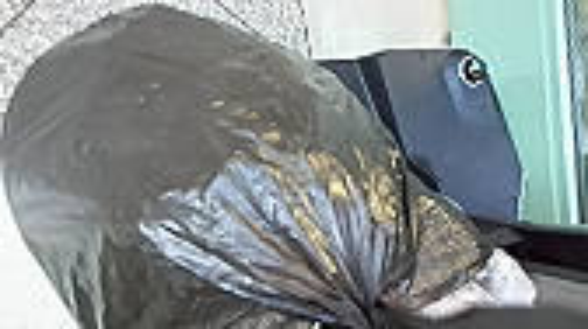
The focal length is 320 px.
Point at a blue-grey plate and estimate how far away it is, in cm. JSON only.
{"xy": [449, 145], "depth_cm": 55.1}
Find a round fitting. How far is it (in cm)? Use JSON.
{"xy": [474, 71], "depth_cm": 58.8}
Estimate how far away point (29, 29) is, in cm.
62.8
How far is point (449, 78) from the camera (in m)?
0.570
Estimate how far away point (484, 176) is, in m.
0.558
